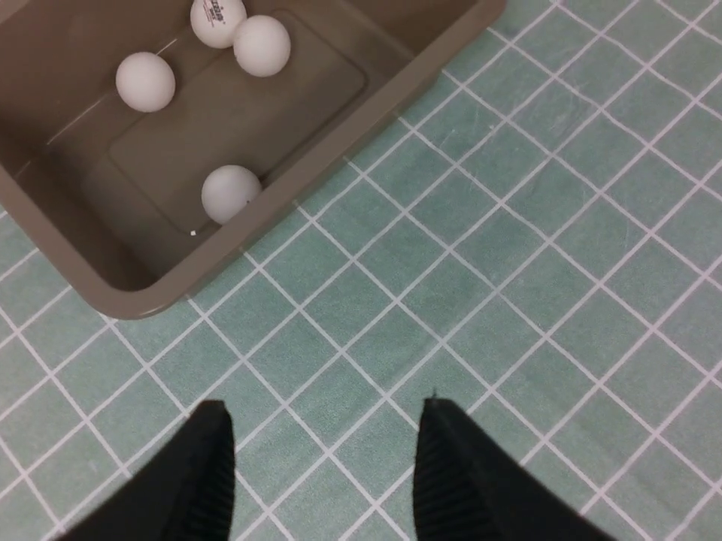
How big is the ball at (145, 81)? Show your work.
Actual span ≈ 3.9 cm
Edges: (125, 102), (165, 62)
Span in the image = sqrt((165 - 125)^2 + (102 - 62)^2) = 57 px
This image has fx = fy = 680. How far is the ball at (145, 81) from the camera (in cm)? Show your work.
Depth = focal length * actual span / span in the image = 680 * 3.9 / 57 = 46.5 cm
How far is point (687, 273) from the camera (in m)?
0.411
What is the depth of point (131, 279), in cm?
40.3
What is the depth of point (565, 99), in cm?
45.9
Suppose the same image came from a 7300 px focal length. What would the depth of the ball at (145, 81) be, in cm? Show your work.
Depth = focal length * actual span / span in the image = 7300 * 3.9 / 57 = 499.5 cm
